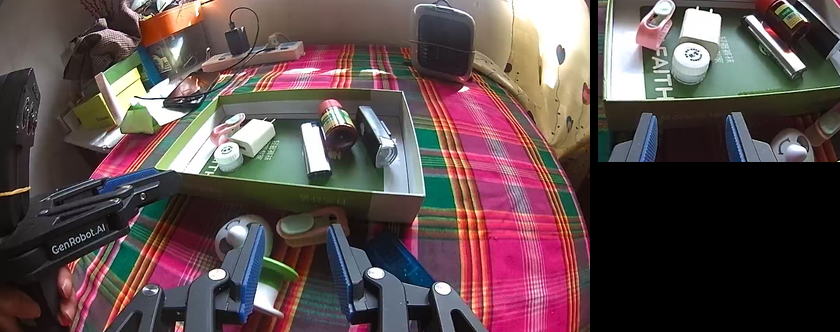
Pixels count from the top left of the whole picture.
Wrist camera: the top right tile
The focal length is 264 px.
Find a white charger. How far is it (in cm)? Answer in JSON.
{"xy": [701, 29], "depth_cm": 21.2}
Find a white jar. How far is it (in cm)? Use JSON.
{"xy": [691, 62], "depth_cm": 18.6}
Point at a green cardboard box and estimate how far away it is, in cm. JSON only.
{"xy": [733, 102], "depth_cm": 15.5}
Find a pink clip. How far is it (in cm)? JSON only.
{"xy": [655, 22], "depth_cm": 21.4}
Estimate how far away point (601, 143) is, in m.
0.16
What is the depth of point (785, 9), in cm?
23.8
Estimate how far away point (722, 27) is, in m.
0.25
